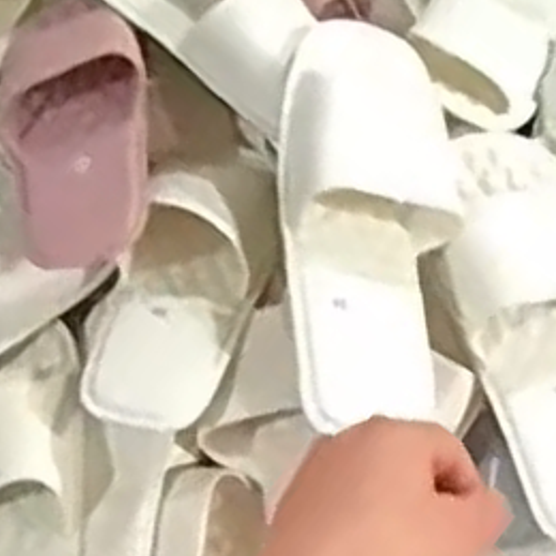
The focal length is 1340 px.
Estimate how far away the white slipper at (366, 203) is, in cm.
82.2
